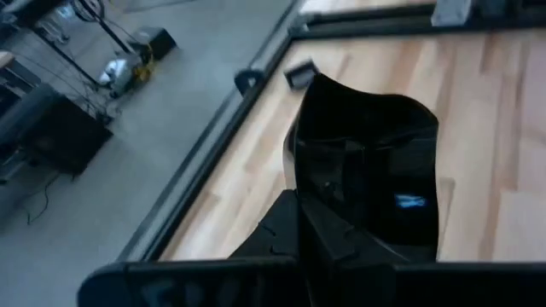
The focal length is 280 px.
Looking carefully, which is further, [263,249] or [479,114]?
[479,114]

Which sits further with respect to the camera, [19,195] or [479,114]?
[19,195]

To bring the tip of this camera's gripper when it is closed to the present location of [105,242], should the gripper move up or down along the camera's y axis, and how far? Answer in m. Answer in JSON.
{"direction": "down", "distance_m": 0.537}

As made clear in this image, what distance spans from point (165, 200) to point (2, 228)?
169.4 cm

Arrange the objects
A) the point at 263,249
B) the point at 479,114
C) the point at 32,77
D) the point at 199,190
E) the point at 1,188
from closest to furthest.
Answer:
the point at 263,249
the point at 479,114
the point at 199,190
the point at 32,77
the point at 1,188

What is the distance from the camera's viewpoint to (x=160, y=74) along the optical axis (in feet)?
9.074

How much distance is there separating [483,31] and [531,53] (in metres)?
0.080

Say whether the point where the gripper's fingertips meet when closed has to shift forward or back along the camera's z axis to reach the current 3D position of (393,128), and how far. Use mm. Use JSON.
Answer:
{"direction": "forward", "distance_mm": 31}

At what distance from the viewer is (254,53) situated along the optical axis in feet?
7.548

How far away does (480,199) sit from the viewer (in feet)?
1.009

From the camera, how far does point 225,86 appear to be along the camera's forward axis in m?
2.204

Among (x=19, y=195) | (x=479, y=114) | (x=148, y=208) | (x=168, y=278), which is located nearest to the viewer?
(x=168, y=278)

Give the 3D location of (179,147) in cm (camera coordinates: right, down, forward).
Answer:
(-69.4, -5.8, 199.8)

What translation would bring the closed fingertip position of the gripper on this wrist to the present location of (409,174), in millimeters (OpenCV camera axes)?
(58, -10, 30)

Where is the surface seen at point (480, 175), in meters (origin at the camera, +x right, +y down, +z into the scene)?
(0.242, 0.023, 0.322)

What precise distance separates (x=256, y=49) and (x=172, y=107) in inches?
34.08

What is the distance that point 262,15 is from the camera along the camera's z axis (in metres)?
2.628

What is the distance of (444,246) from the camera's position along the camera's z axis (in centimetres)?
29.6

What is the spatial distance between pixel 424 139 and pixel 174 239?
41.0cm

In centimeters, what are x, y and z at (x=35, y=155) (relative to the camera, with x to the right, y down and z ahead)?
(-180.5, -0.2, 205.4)

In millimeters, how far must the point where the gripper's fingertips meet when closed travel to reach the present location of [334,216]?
27

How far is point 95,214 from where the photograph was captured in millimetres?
1944

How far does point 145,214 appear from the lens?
5.752 ft

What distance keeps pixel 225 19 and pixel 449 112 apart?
9.711ft

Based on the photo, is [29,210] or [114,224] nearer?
[114,224]

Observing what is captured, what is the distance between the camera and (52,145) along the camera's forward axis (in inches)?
83.29

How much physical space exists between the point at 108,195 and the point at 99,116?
3.069ft
